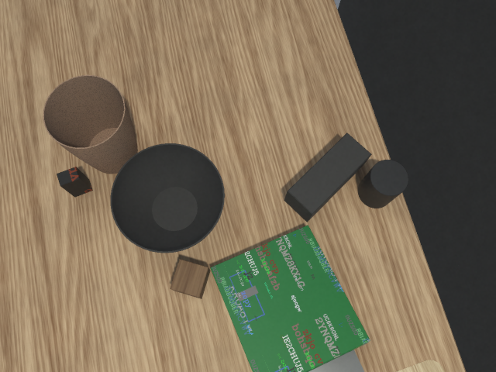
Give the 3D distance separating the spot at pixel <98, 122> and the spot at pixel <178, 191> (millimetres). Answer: 136
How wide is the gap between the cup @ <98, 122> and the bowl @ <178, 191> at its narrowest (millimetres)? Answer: 11
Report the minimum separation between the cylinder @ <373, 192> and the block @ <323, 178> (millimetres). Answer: 12
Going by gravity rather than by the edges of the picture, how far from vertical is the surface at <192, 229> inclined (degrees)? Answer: 41
